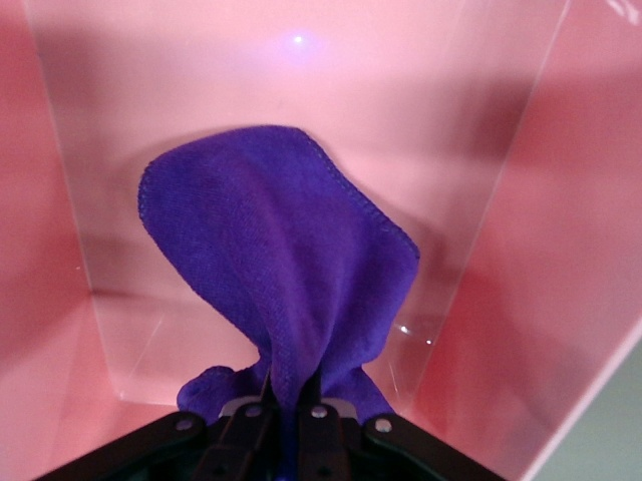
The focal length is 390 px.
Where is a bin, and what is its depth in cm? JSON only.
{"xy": [485, 119], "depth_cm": 17.7}
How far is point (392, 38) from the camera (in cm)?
15.9
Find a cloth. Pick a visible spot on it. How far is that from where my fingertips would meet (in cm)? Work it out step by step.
Where the fingertips would meet: pixel (298, 383), depth ≈ 16.4 cm
Cloth: pixel (251, 210), depth ≈ 13.7 cm
Forward = object depth - fingertip depth = 13.7 - 16.4 = -2.7 cm
Right of the fingertips ≈ -1.5 cm
Down from the fingertips ≈ -7.1 cm
Total distance = √(forward² + right² + down²) = √((-2.7)² + (-1.5)² + (-7.1)²) = 7.7 cm
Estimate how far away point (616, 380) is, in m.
0.279
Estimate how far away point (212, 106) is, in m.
0.171
